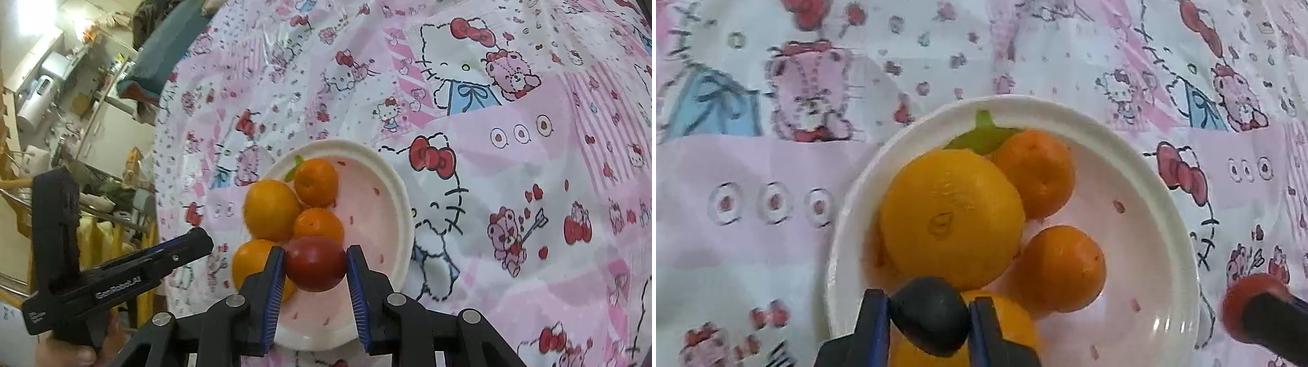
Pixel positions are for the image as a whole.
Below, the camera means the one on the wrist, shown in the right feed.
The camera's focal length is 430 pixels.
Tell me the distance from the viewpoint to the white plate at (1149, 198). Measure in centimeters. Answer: Its depth is about 22.9cm.
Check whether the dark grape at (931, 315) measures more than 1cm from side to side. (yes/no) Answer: yes
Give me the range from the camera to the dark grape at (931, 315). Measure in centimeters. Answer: About 10.8cm.
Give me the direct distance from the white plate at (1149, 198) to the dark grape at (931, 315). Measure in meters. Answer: About 0.179m.
